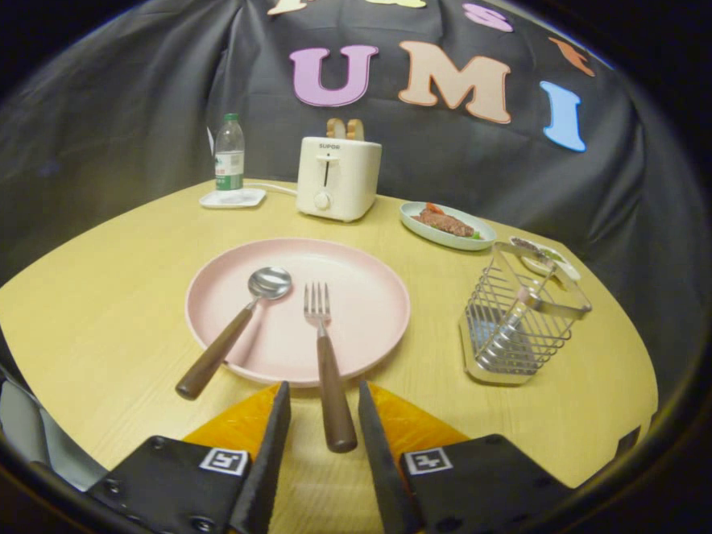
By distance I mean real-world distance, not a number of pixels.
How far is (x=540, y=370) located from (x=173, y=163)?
3.458 ft

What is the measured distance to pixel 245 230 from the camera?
389 mm

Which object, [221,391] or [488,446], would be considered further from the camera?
[221,391]

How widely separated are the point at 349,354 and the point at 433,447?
124 mm

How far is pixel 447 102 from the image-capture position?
60.3cm

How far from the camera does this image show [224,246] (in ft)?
1.106

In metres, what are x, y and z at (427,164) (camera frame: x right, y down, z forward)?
(0.220, -0.355, 0.725)

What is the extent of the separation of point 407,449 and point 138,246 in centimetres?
43.3

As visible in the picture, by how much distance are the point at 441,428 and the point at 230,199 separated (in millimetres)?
547

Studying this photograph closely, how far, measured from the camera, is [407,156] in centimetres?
72.3

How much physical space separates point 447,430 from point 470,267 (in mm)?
354

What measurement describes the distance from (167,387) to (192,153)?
2.966 feet

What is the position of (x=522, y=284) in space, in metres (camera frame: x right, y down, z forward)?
(0.109, 0.011, 0.148)

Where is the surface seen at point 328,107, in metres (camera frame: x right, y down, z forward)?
(-0.071, -0.569, 0.673)

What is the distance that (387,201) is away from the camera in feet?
2.187

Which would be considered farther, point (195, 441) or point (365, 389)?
point (365, 389)

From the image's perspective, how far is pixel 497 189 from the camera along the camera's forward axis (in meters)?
0.713

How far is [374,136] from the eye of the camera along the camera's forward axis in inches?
27.80

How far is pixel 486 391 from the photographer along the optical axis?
0.179m

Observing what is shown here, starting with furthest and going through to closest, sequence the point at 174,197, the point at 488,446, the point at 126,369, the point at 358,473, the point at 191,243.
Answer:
the point at 174,197 → the point at 191,243 → the point at 126,369 → the point at 358,473 → the point at 488,446

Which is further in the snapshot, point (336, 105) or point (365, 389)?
point (336, 105)

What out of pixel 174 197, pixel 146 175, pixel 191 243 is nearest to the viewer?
pixel 191 243

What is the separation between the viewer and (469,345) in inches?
8.06
